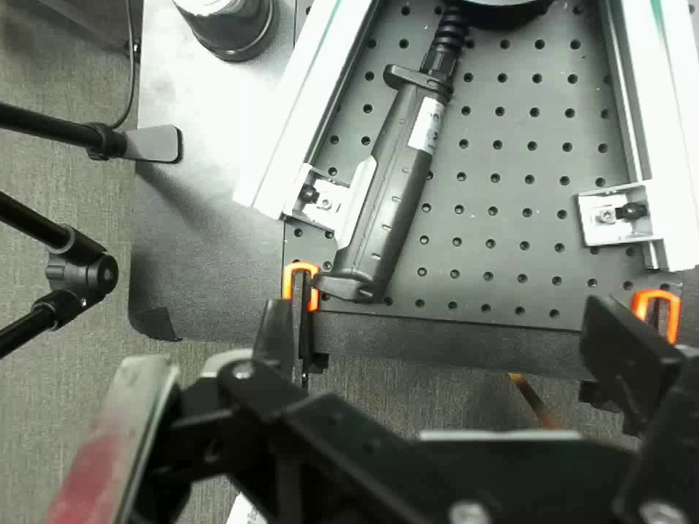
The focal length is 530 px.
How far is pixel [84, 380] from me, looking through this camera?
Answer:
1.354 metres
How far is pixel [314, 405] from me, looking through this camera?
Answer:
0.095 metres
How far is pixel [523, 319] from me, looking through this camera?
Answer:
0.506 metres
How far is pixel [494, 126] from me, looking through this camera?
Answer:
0.500 metres
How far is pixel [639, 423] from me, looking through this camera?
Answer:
0.131 metres
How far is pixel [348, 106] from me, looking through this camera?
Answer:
0.511 metres
